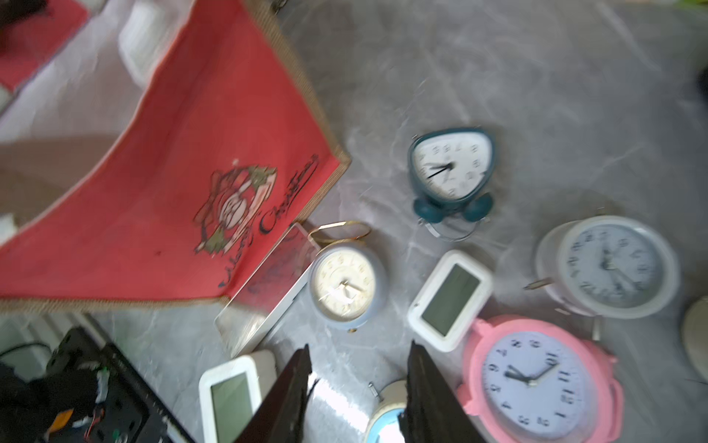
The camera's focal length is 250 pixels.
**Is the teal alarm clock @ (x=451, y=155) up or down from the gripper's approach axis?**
up

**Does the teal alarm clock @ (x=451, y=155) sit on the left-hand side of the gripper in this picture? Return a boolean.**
false

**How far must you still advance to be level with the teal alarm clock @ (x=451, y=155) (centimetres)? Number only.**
20.8

